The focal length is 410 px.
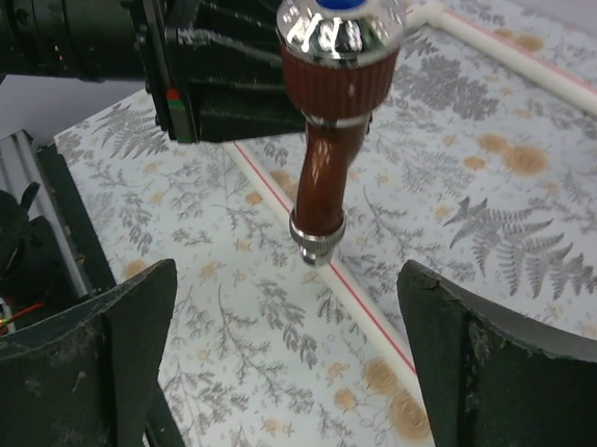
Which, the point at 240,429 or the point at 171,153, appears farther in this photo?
the point at 171,153

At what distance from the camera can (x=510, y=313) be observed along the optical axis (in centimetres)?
9.7

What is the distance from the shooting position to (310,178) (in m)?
0.153

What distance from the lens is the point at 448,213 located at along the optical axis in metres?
0.446

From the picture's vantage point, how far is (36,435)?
0.220ft

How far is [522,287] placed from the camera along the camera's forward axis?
391 mm

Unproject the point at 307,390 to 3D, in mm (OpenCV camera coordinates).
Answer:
(8, 151, 368)

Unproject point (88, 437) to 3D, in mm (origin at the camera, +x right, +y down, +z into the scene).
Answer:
(-44, 45, 84)

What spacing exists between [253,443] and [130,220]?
302 mm

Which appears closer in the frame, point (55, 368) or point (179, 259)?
point (55, 368)

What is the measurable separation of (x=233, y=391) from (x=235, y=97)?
0.291 meters

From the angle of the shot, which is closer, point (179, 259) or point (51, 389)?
point (51, 389)

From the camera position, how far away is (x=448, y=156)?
1.604 ft

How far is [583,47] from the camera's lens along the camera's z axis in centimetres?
55.6

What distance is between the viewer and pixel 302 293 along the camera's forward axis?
0.421m

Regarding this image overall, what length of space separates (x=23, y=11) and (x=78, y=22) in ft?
0.076

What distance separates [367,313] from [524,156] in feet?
0.898

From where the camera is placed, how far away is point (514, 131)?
19.47 inches

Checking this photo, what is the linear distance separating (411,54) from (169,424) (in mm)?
569

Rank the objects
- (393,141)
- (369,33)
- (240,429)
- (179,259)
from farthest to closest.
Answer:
(393,141) → (179,259) → (240,429) → (369,33)

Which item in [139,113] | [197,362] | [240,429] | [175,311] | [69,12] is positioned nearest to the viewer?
[69,12]

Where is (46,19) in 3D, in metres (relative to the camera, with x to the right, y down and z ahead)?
(-0.106, -0.086, 0.168)

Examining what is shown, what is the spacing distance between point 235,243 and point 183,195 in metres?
0.107
